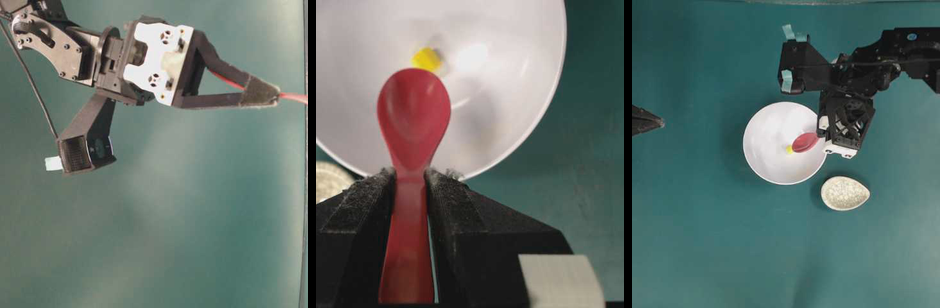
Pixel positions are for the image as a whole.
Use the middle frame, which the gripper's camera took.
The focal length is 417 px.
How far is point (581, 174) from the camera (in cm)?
27.8
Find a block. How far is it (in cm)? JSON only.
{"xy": [426, 59], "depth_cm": 24.1}
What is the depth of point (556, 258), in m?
0.08
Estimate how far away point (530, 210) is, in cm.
29.4
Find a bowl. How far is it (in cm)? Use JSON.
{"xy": [343, 77], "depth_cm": 24.9}
